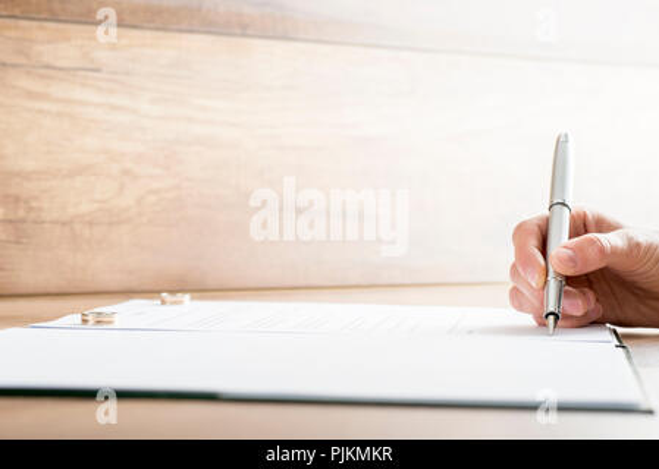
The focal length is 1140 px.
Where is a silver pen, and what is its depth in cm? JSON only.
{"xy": [558, 226], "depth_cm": 71.4}
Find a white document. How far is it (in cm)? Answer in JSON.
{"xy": [328, 321], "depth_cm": 71.2}
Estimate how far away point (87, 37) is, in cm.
93.8
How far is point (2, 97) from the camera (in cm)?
91.6
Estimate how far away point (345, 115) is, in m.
1.009
